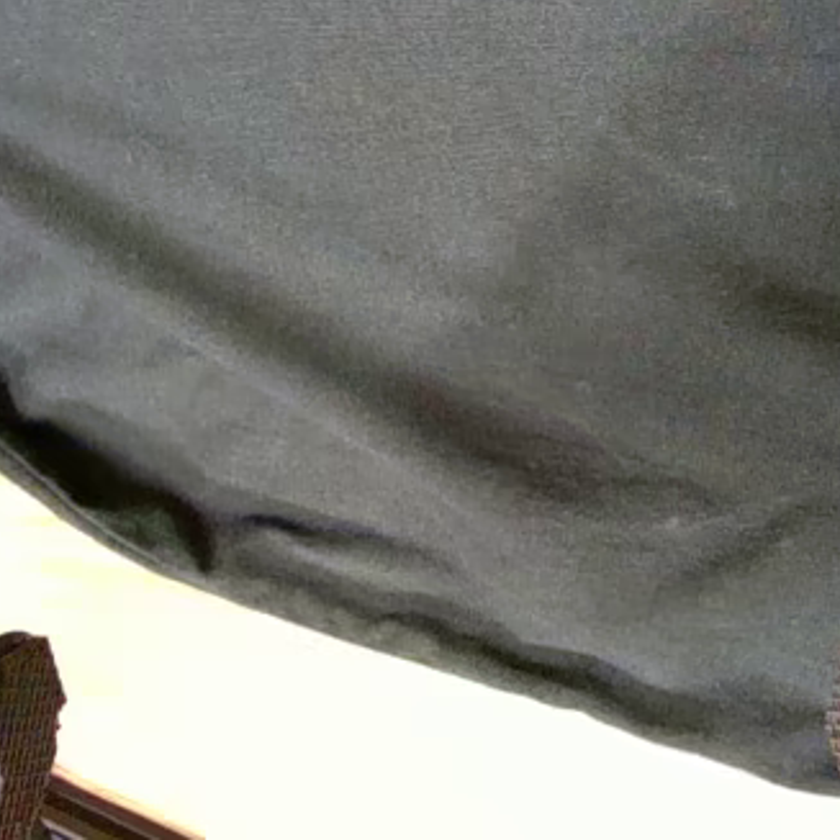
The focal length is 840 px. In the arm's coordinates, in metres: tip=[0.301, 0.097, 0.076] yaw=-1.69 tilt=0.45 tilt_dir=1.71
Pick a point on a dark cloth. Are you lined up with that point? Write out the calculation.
Dark cloth: pixel (597, 296)
Spot straight below the gripper: (638, 346)
Error right in the image ≈ -0.009 m
Error up in the image ≈ 0.009 m
Image right, in the arm's axes = (cos(yaw), sin(yaw)) = (cos(-1.69), sin(-1.69)) = (-0.119, -0.993)
Image up, in the arm's axes = (-sin(yaw), cos(yaw)) = (0.993, -0.119)
Move = error right × image right + error up × image up = -0.009 × (-0.119, -0.993) + 0.009 × (0.993, -0.119) = (0.010, 0.008) m
New position = tip + move = (0.301, 0.097) + (0.010, 0.008) = (0.311, 0.105) m
Distance to move = √(0.010² + 0.008²) = 0.013 m
Lined up (within 0.02 m)? 0.013 < 0.02, so yes
